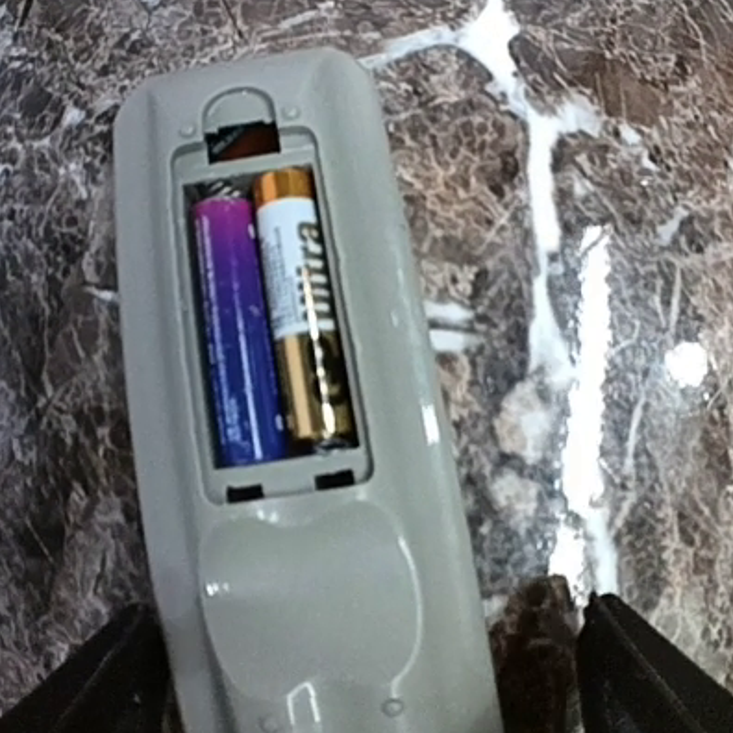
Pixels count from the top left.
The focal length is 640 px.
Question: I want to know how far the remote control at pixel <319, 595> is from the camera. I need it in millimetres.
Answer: Looks like 82 mm.

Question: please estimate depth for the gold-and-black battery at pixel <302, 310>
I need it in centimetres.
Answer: That's 9.3 cm.

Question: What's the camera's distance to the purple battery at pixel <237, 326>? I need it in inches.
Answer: It's roughly 3.6 in from the lens.

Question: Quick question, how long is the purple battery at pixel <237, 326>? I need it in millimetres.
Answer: 41 mm, roughly.

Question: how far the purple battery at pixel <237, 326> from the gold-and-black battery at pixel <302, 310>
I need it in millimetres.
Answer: 10 mm

